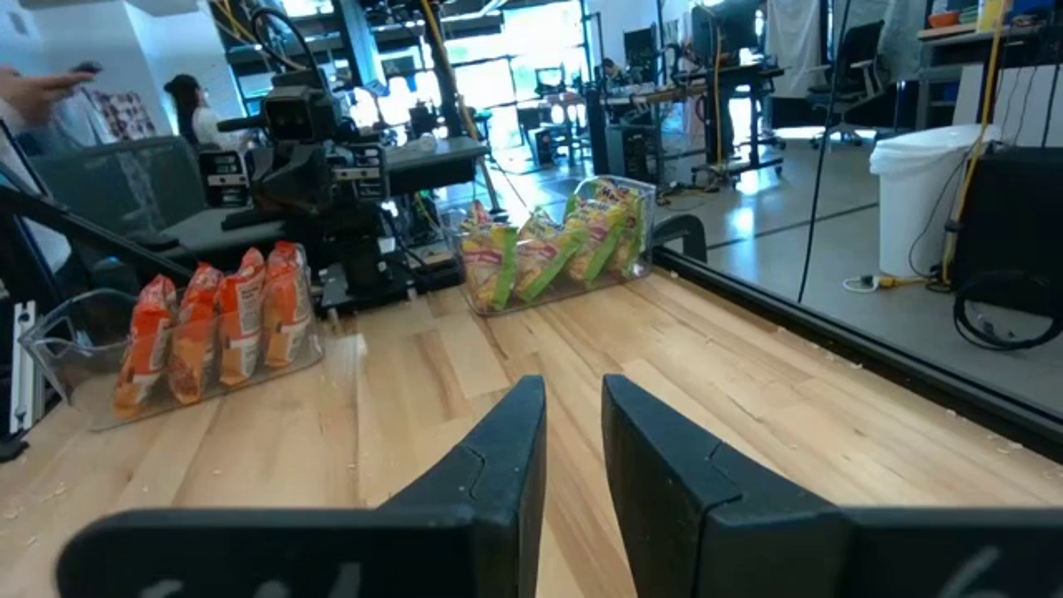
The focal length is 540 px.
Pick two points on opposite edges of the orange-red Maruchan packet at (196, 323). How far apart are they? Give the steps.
True span: about 15.5 cm
Endpoints: (185, 402), (205, 264)
Span in pixels = sqrt((205 - 185)^2 + (402 - 264)^2) = 139 px
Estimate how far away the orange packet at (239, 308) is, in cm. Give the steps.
True span: about 14.1 cm
Endpoints: (235, 385), (242, 259)
Span in pixels = sqrt((242 - 235)^2 + (385 - 259)^2) = 126 px
Depth = focal length * true span / span in pixels = 540 * 14.1 / 126 = 60.4 cm
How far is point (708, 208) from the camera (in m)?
4.28
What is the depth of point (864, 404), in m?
0.38
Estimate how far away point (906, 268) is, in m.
2.59
